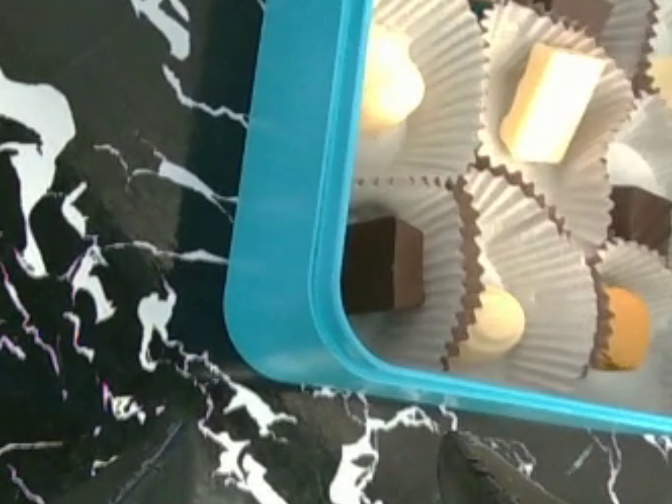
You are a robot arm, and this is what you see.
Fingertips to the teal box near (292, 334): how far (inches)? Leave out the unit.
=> 2.0
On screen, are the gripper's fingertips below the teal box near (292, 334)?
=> yes
